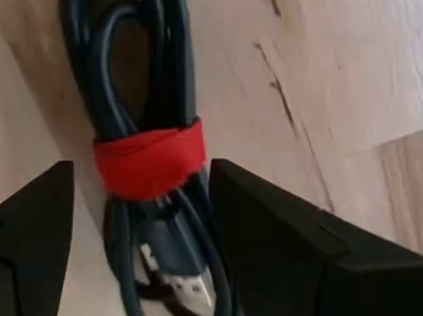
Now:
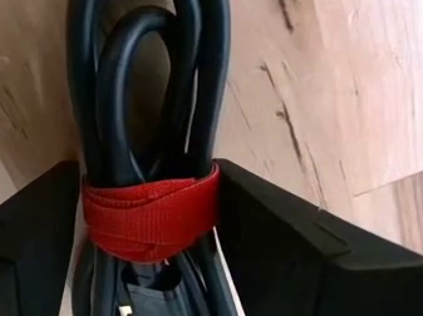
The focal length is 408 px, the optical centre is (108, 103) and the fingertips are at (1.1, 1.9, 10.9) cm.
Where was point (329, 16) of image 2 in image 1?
[311, 3]
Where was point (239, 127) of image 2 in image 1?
[236, 95]
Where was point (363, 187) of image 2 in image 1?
[350, 150]
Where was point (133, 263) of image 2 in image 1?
[139, 202]
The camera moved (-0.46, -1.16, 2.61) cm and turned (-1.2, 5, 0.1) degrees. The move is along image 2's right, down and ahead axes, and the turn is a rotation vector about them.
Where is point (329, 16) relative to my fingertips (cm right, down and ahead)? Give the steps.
Same point in image 1: (311, 3)
Lens distortion: small
Without the rotation = (311, 3) rotated by (1.2, -5, -0.1) degrees = (269, -2)
Disparity in x = 269 − 329 = -60 px
Pixels from centre = 269 − 108 = 161 px
Depth = (focal length × move right − pixels from centre × move ahead) / disparity = (408 × (-0.46) − 161 × 2.61) / (-60) = (-187.68 − 420.21) / (-60) = -607.89 / (-60) = 10.1 cm
Right of the camera = (x − centre x) × depth / focal length = (329 − 108) × 10.1 / 408 = 5.5 cm
Down from the camera = (y − centre y) × depth / focal length = (16 − 103) × 10.1 / 408 = -2.2 cm
Offset = (right, down, depth) − fingertips = (5.5, -2.2, 10.1) − (1.1, 1.9, 10.9) = (4.4, -4.1, -0.8) cm
Would closing now pinch that exact spot? no
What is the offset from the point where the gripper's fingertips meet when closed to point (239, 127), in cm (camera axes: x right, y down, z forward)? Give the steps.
Same point in image 1: (236, 95)
Lens distortion: small
Without the rotation = (236, 95) rotated by (1.2, -5, -0.1) degrees = (198, 87)
Disparity in x = 198 − 239 = -41 px
Pixels from centre = 198 − 108 = 90 px
Depth = (focal length × move right − pixels from centre × move ahead) / disparity = (408 × (-0.46) − 90 × 2.61) / (-41) = (-187.68 − 234.9) / (-41) = -422.58 / (-41) = 10.3 cm
Right of the camera = (x − centre x) × depth / focal length = (239 − 108) × 10.3 / 408 = 3.3 cm
Down from the camera = (y − centre y) × depth / focal length = (127 − 103) × 10.3 / 408 = 0.6 cm
Offset = (right, down, depth) − fingertips = (3.3, 0.6, 10.3) − (1.1, 1.9, 10.9) = (2.2, -1.3, -0.6) cm
Would closing now pinch that exact spot? maybe
